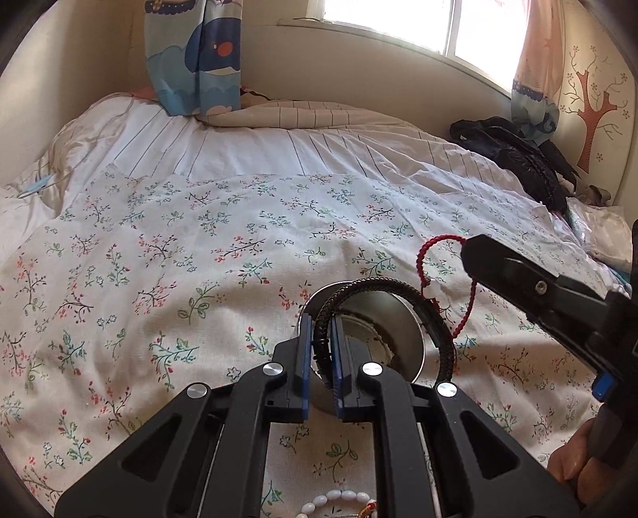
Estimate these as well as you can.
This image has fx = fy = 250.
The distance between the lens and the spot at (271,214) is 33 centimeters.
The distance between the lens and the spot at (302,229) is 31 centimeters.
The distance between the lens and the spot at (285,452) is 13 centimeters.
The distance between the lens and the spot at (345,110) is 72 centimeters.
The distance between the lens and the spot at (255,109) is 66 centimeters.
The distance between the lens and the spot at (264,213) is 34 centimeters.
